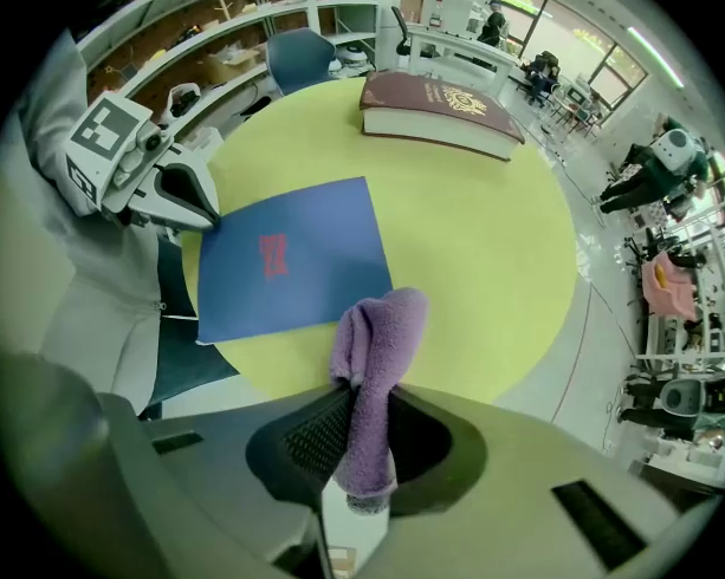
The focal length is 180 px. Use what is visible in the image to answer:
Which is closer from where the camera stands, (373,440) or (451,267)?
(373,440)

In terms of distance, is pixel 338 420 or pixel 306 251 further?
pixel 306 251

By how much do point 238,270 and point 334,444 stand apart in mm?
187

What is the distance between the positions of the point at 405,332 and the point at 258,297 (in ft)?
0.48

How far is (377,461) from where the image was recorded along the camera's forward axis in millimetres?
77

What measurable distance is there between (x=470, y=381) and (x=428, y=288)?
0.325 ft

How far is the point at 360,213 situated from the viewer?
0.18m

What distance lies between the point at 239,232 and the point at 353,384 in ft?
0.68

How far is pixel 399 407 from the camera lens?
0.255 feet

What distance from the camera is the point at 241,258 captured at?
0.18 metres

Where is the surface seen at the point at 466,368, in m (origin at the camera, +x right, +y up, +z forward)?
(0.098, -0.074, 0.145)

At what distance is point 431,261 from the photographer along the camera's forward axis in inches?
6.53

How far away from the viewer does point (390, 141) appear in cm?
20.4

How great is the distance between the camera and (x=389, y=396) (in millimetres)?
86

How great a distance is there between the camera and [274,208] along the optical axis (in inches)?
7.39

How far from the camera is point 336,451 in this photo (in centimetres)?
7.7

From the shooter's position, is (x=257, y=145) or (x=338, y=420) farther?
(x=257, y=145)

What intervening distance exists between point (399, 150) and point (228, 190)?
0.24 meters

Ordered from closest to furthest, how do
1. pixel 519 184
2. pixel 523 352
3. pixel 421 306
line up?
pixel 421 306
pixel 523 352
pixel 519 184

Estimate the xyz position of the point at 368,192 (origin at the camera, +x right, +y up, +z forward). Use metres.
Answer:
(0.006, 0.109, 0.186)

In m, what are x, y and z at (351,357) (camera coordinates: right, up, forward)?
(-0.007, -0.042, 0.105)

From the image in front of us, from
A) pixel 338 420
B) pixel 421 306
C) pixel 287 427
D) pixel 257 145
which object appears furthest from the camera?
pixel 257 145

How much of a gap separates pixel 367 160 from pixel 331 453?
279 mm
